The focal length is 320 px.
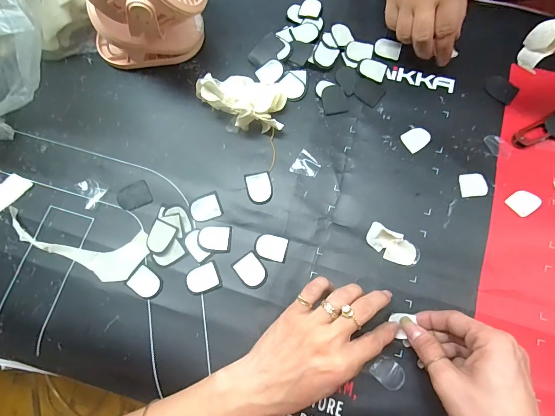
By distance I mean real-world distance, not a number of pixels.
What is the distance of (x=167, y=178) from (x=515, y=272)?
1.208 ft

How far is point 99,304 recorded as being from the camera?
1.054ft

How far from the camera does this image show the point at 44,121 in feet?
1.24

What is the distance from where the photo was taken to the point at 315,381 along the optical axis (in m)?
0.25

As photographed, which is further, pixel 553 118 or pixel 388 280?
pixel 553 118

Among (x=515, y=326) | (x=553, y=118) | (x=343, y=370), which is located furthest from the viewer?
(x=553, y=118)

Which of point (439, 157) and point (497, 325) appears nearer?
point (497, 325)

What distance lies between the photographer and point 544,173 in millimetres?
343

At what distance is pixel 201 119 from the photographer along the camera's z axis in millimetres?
371

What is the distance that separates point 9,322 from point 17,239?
8.4 cm

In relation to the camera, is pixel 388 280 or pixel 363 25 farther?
pixel 363 25

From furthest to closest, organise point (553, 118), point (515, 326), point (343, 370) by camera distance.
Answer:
point (553, 118) → point (515, 326) → point (343, 370)

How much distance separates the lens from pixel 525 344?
1.000 feet

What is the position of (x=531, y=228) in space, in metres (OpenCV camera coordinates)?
(0.254, 0.020, 0.325)

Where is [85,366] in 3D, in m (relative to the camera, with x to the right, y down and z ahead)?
(-0.185, 0.152, 0.312)

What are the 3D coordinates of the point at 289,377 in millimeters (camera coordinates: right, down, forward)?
(9, 133, 255)

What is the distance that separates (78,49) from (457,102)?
17.75 inches

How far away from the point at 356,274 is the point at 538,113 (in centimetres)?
26.8

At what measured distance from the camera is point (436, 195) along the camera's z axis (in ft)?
1.11

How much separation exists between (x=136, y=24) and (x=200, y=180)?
6.10 inches

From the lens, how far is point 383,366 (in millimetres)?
302

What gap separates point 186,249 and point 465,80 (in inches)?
14.38

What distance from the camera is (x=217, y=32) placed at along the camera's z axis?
400mm
